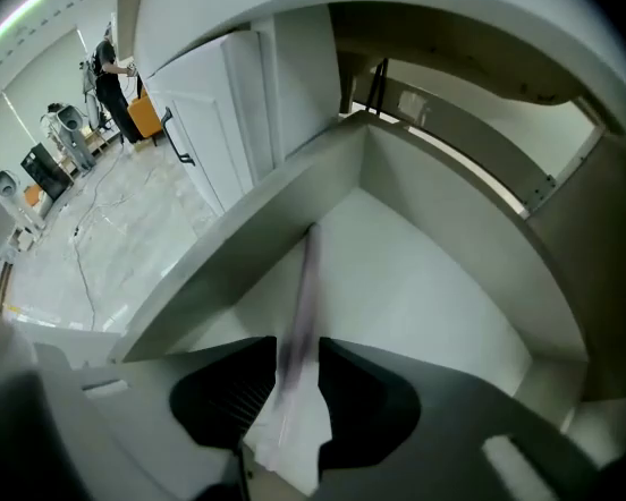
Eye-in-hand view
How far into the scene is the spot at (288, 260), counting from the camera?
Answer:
Approximately 12.0 centimetres.
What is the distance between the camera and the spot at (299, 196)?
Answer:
Approximately 9.5 centimetres.
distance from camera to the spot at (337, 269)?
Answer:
Approximately 11.4 centimetres.
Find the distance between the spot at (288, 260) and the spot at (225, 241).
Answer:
Approximately 5.4 centimetres.
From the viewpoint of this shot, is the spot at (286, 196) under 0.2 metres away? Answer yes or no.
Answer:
Yes.
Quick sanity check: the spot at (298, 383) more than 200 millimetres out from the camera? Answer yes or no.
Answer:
No.
